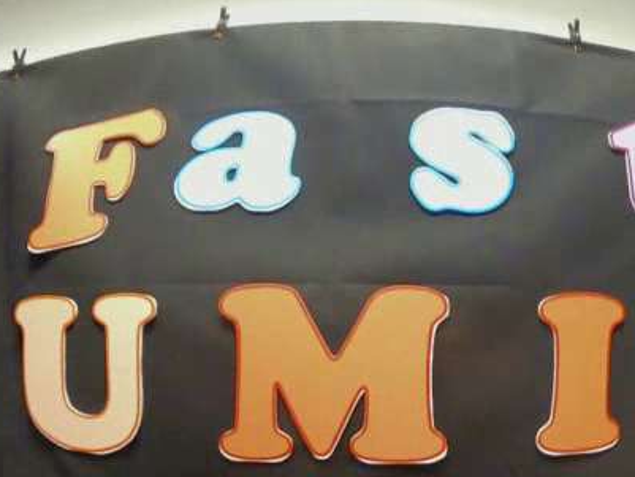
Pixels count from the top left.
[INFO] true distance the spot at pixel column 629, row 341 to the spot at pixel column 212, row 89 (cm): 95.9
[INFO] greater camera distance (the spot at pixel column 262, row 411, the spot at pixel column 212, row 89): spot at pixel column 212, row 89
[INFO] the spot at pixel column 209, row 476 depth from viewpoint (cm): 73.2
